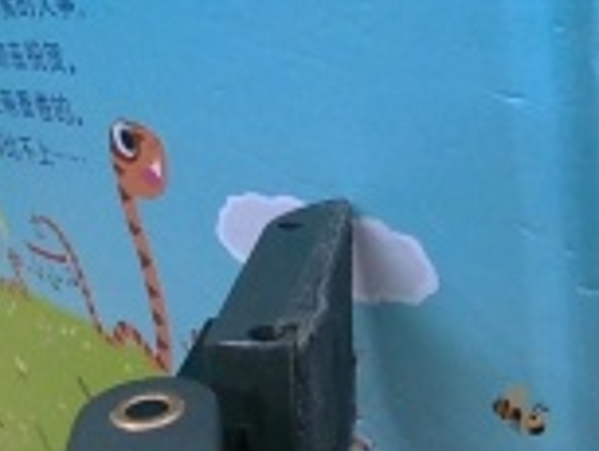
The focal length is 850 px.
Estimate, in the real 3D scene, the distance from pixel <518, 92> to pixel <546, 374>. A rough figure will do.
3 cm
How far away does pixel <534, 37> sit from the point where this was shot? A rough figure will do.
7 cm
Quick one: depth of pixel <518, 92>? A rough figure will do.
8 cm
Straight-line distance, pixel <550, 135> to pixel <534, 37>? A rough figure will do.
1 cm
